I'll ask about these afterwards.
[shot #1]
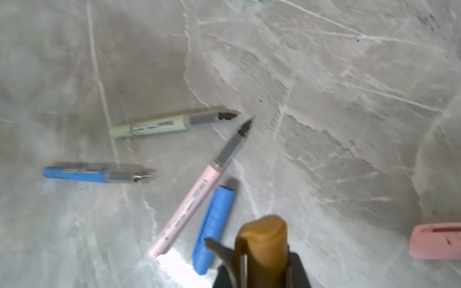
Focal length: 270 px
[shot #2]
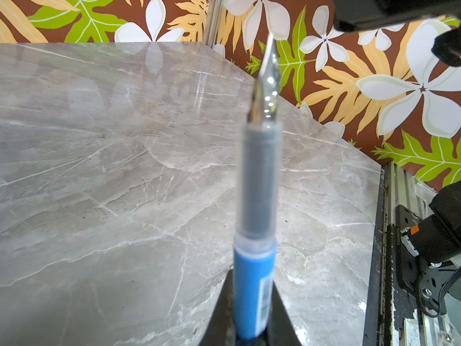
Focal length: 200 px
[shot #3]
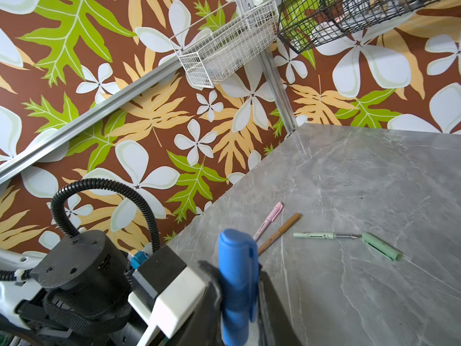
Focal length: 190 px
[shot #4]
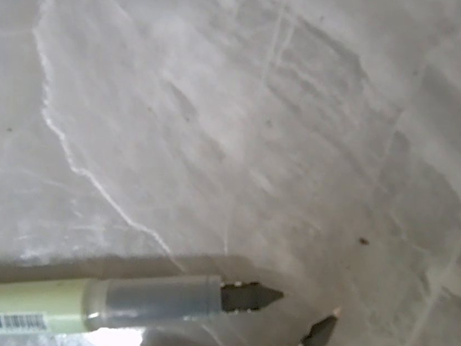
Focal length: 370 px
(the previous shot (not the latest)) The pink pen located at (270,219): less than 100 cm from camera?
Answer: yep
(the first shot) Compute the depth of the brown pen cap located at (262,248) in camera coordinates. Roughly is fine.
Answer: 8 cm
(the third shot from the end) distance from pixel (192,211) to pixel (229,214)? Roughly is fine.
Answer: 5 cm
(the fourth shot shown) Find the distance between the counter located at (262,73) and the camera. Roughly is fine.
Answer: 8 cm
